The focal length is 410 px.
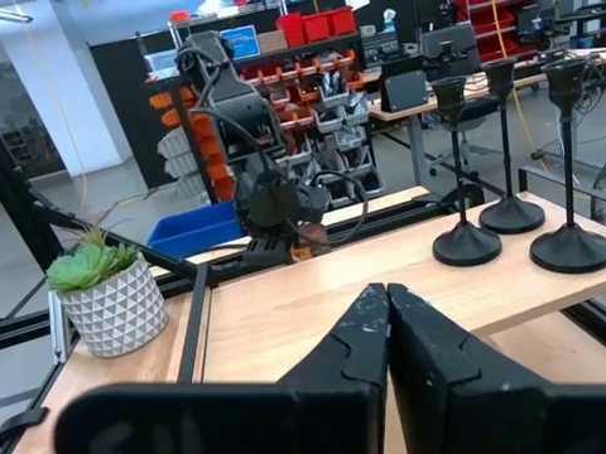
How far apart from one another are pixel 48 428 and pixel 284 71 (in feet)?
6.81

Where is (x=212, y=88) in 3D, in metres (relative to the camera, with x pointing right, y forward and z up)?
(-0.122, 0.575, 0.190)

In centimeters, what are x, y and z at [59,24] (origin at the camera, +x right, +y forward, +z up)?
(-273.6, 488.8, 229.6)

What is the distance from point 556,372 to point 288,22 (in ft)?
7.29

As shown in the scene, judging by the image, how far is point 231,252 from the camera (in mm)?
903

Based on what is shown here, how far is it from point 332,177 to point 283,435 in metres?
2.47

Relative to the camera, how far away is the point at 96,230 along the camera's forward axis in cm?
71.8

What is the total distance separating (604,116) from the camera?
3.62 meters

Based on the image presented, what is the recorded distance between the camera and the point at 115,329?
65.5cm

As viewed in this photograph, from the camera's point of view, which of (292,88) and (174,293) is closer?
(174,293)

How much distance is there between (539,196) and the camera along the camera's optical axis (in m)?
0.47

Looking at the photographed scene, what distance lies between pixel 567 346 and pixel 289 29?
2.19 m

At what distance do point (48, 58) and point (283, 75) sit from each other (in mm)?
4078

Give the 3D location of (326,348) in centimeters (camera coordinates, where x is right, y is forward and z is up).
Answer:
(0.4, 6.8, -2.1)

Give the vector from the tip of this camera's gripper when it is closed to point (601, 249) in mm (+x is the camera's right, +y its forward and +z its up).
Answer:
(240, 224, 0)

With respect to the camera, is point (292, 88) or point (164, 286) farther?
point (292, 88)

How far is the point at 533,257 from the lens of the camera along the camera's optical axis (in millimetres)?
358

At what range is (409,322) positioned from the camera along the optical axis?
0.08 m

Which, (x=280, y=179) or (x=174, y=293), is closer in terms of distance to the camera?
(x=280, y=179)

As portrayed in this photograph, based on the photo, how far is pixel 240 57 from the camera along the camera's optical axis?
2244 mm

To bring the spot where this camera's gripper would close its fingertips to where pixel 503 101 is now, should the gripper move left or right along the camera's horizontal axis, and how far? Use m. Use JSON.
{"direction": "right", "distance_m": 0.172}

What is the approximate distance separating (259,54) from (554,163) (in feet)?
7.34

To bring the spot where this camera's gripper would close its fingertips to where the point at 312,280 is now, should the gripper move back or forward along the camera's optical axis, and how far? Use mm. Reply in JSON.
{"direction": "forward", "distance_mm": 332}

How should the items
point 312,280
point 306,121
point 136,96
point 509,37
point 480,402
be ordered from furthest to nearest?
point 136,96 → point 509,37 → point 306,121 → point 312,280 → point 480,402

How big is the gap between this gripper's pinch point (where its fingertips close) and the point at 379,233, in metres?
0.72

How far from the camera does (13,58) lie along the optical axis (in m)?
4.98

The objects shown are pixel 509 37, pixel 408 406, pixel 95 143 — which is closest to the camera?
pixel 408 406
